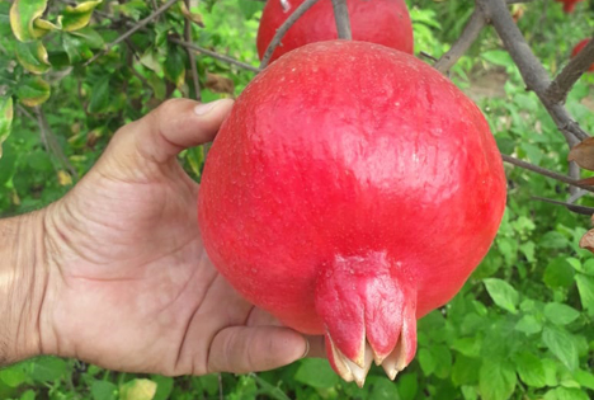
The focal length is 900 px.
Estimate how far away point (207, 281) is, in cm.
49.5
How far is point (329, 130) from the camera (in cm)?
32.2
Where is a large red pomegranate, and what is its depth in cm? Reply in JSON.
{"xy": [350, 198], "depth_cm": 32.2}
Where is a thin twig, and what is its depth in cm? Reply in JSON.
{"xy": [215, 55], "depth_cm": 47.8}
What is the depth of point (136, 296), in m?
0.479
